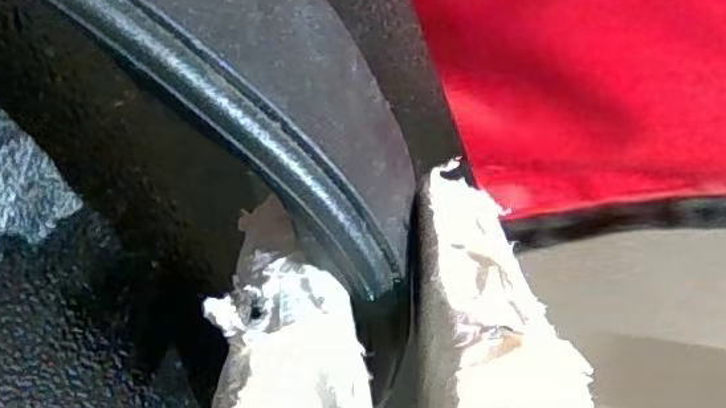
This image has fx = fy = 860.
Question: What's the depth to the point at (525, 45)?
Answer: 25.8 cm

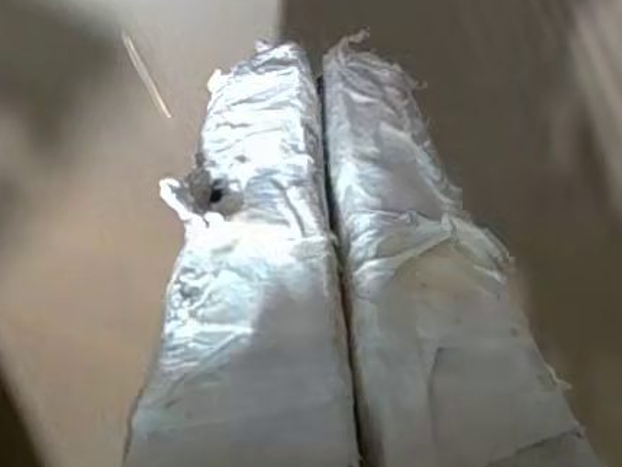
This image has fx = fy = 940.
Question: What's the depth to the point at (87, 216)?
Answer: 52.8 cm

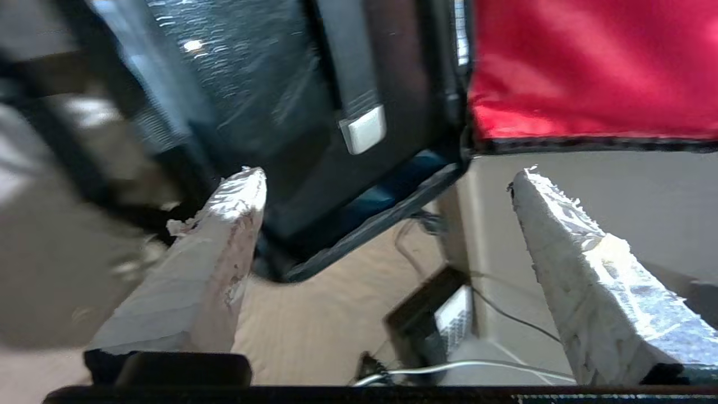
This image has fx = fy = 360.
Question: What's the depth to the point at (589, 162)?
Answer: 35.1 cm

